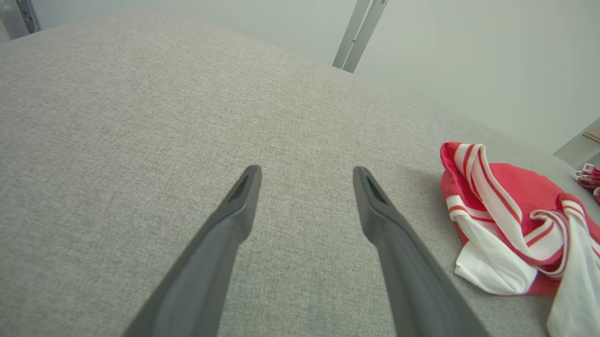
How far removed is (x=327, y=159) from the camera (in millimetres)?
225

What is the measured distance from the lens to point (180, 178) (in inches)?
6.69

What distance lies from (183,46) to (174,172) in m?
0.220

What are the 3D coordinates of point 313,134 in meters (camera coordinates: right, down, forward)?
(0.014, -0.028, 0.245)

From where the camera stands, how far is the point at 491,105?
0.804 meters

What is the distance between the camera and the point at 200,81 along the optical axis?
0.254 m

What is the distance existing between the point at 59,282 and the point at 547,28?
3.599 ft

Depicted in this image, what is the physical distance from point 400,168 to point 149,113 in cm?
25.4

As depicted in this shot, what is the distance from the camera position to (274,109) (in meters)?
0.255

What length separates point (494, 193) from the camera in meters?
0.189

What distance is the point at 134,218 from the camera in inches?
5.70

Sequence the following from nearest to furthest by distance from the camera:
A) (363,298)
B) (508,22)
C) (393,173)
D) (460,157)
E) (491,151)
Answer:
(363,298) → (460,157) → (393,173) → (491,151) → (508,22)

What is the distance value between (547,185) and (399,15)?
1.963ft

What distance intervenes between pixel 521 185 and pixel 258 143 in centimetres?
27.3

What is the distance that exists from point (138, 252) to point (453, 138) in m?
0.397

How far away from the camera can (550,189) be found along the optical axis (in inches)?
9.38

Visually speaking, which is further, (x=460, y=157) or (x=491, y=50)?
(x=491, y=50)

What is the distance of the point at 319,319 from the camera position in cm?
14.2

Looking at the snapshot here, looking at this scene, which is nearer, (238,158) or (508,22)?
(238,158)

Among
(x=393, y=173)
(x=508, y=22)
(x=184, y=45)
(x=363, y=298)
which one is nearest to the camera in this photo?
(x=363, y=298)

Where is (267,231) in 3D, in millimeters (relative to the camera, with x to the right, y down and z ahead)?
(-24, 51, 164)

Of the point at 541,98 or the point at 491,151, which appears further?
the point at 541,98

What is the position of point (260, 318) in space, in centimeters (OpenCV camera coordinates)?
(-2.4, 9.4, 13.4)
